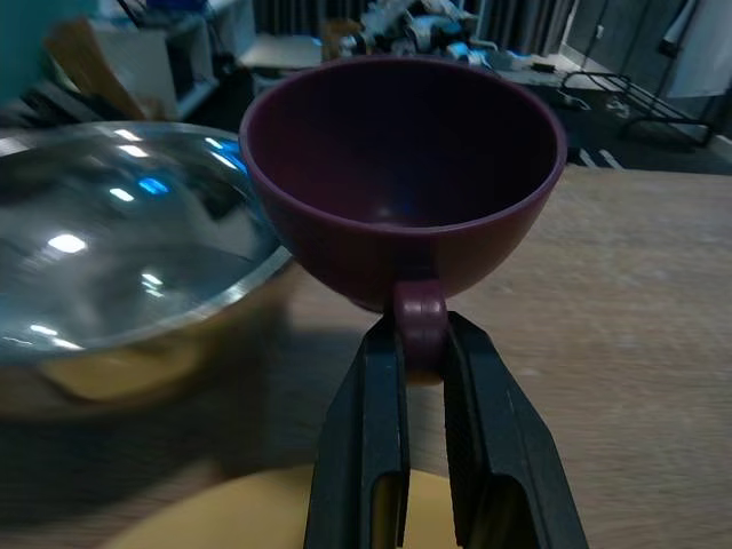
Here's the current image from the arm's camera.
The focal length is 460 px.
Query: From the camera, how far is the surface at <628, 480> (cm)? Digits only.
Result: 16.5
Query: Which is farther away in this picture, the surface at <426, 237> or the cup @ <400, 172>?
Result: cup @ <400, 172>
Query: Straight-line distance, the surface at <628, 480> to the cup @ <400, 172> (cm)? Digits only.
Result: 13.9
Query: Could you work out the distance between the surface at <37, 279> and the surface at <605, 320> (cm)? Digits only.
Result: 26.5
